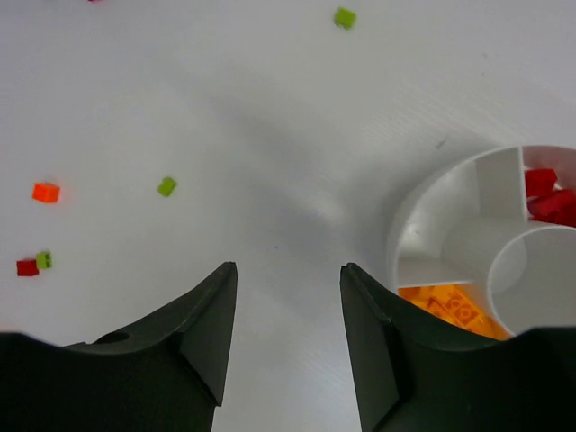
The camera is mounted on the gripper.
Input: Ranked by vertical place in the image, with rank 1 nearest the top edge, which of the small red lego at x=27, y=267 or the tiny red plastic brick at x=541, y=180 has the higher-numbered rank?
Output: the small red lego
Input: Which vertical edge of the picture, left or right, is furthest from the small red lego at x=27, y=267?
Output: right
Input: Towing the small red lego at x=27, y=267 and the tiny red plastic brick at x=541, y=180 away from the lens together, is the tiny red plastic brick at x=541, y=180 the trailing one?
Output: yes
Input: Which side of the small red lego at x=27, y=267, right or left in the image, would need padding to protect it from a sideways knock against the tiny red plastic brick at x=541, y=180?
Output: right
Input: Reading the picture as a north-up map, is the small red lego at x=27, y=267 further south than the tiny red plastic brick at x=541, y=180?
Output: yes
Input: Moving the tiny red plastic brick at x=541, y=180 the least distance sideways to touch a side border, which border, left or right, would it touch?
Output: right
